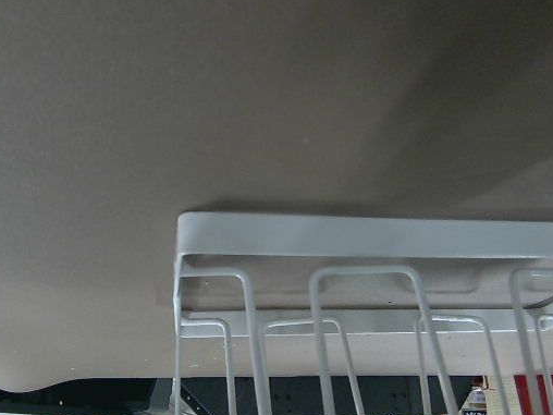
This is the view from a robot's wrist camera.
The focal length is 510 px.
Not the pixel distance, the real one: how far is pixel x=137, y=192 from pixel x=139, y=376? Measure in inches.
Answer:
15.5
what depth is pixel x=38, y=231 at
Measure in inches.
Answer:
6.7
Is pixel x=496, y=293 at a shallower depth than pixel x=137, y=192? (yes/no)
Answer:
No.
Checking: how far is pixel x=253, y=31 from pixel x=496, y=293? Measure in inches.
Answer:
9.1
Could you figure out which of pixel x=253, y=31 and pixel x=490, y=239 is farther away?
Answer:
pixel x=490, y=239
